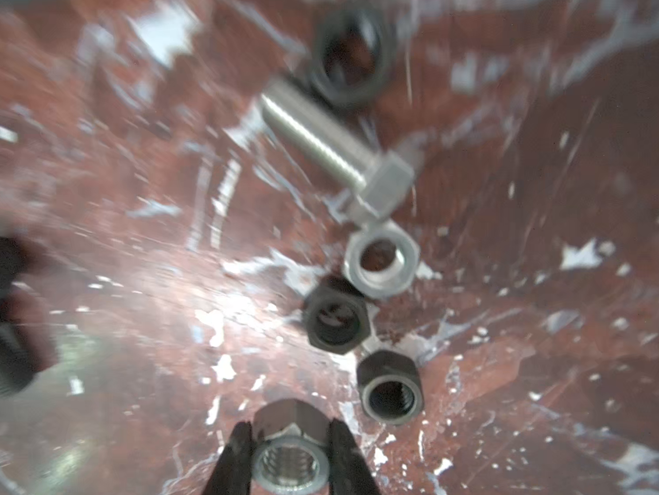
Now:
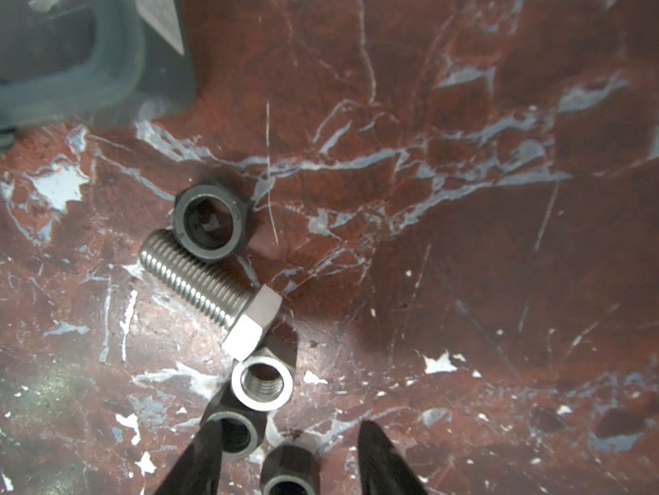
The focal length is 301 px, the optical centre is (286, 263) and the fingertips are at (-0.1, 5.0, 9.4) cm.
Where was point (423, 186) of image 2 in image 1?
[604, 22]
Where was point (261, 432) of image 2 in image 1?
[367, 325]
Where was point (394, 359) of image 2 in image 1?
[527, 248]
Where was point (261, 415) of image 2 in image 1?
[368, 305]
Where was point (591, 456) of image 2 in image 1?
out of view
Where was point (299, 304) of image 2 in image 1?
[424, 180]
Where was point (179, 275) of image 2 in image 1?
[306, 126]
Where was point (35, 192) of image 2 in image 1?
[134, 38]
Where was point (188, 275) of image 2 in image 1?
[317, 127]
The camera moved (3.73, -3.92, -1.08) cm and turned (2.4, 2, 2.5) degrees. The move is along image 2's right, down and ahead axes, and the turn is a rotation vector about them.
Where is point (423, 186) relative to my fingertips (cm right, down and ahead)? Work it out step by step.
Same point in image 1: (604, 22)
Lens distortion: small
Without the rotation = (604, 22) rotated by (-2.4, -2, -2.5) degrees = (563, 37)
Disparity in y = 37 - 186 = -149 px
Pixels from centre = 37 - 263 = -226 px
Depth = (focal length * move down - pixels from centre * move ahead) / disparity = (301 * (-3.92) - (-226) * (-1.08)) / (-149) = (-1179.92 - 244.08) / (-149) = -1424 / (-149) = 9.6 cm
Right of the camera ~ 4.4 cm
Down from the camera ~ -2.3 cm
From the fingertips = (right, down, depth) - fingertips = (4.4, -2.3, 9.6) - (-0.1, 5.0, 9.4) = (4.5, -7.3, 0.2) cm
Between the fingers? no
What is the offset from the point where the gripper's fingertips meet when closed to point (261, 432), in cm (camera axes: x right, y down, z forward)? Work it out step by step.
Same point in image 1: (367, 325)
Lens distortion: small
Without the rotation = (367, 325) rotated by (-2.4, -2, -2.5) degrees = (359, 334)
Disparity in x = 359 - 261 = 98 px
Pixels from centre = 359 - 286 = 73 px
Depth = (focal length * move right - pixels from centre * move ahead) / disparity = (301 * 3.73 - 73 * (-1.08)) / 98 = (1122.73 - (-78.84)) / 98 = 1201.57 / 98 = 12.3 cm
Right of the camera ~ -1.0 cm
Down from the camera ~ 6.5 cm
From the fingertips = (right, down, depth) - fingertips = (-1.0, 6.5, 12.3) - (-0.1, 5.0, 9.4) = (-0.9, 1.5, 2.9) cm
Between the fingers? no
